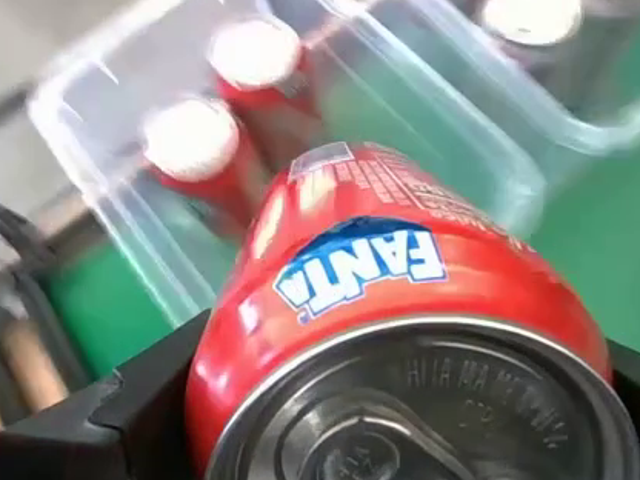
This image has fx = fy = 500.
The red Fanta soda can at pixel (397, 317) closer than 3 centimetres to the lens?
nope
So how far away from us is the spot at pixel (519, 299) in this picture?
~6.3 centimetres
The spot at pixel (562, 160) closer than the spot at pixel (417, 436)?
nope
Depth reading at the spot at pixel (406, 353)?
~6.0 centimetres
